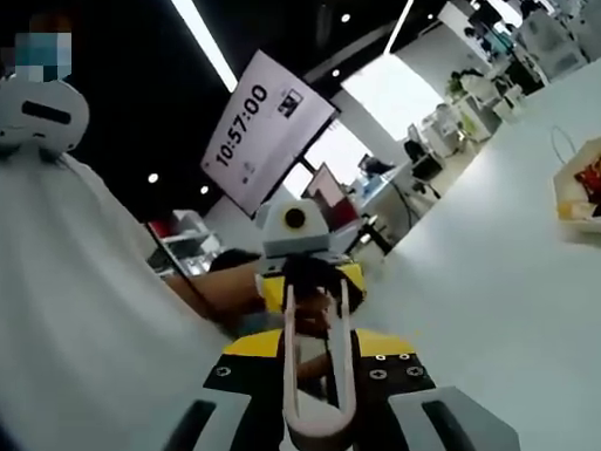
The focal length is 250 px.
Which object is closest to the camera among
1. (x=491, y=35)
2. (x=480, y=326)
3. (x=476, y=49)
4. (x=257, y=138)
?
(x=480, y=326)

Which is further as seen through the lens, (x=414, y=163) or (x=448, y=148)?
(x=448, y=148)

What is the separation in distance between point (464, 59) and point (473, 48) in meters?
0.44

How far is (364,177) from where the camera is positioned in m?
4.70

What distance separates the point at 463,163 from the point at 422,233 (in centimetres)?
340.1

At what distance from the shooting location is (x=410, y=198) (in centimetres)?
242.2

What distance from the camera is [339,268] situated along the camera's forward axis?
0.20m

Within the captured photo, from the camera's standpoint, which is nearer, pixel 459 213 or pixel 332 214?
pixel 459 213

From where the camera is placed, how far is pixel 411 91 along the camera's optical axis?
14.908ft

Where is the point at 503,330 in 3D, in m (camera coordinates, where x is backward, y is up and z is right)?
(-0.196, -0.127, 0.229)

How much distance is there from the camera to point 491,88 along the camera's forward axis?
211.3 centimetres

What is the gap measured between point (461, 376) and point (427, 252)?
0.36 meters

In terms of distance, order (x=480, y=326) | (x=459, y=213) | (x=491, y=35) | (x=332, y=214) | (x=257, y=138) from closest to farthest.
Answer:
(x=480, y=326) < (x=459, y=213) < (x=257, y=138) < (x=332, y=214) < (x=491, y=35)

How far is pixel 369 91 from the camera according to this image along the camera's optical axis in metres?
4.70

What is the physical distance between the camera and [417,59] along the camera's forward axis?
14.323ft

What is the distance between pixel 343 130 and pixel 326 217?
4.35m

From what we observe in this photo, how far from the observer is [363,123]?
15.662ft

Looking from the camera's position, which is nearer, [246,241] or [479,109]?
[479,109]

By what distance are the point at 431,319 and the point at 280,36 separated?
3.59 m

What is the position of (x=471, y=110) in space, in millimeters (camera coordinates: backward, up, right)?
(-2744, 1696, 2506)

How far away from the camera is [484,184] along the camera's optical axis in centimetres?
51.1

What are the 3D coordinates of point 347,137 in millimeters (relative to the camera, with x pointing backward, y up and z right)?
(-4826, 1809, 949)

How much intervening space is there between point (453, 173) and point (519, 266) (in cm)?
359.5
